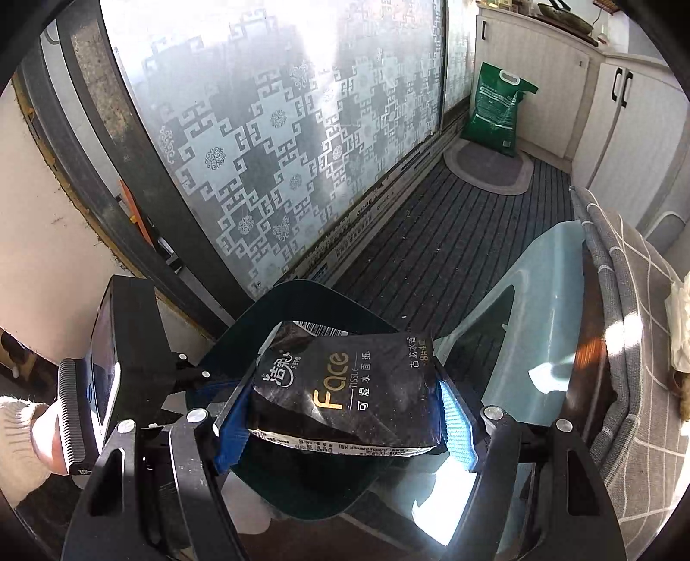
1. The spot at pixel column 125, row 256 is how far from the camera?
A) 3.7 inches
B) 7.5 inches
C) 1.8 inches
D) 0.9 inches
B
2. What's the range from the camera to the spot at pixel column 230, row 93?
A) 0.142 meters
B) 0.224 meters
B
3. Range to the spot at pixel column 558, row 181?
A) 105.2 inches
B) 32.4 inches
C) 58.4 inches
B
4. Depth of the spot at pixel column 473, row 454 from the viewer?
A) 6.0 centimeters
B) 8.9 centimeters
A
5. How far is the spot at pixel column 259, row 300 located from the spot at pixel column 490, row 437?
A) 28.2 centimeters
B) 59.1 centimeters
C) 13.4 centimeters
A
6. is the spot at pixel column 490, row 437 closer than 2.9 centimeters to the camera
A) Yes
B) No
B
